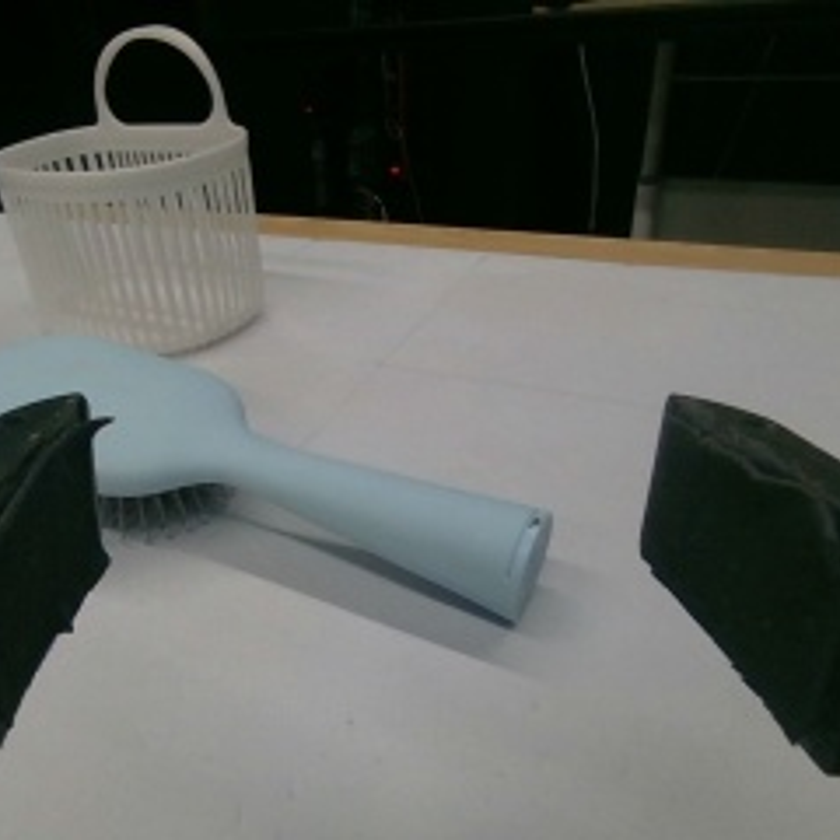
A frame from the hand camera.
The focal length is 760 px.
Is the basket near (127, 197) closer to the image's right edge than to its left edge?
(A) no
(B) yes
(A) no
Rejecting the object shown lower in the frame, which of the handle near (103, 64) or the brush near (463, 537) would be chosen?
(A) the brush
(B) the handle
(B) the handle
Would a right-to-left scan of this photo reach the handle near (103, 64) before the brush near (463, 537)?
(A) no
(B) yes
(A) no
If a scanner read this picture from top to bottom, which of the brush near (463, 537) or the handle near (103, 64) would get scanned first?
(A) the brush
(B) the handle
(B) the handle
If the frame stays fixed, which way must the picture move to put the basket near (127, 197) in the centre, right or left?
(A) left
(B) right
(B) right
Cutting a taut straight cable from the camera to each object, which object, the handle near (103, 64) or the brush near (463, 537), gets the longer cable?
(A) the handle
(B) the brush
(A) the handle
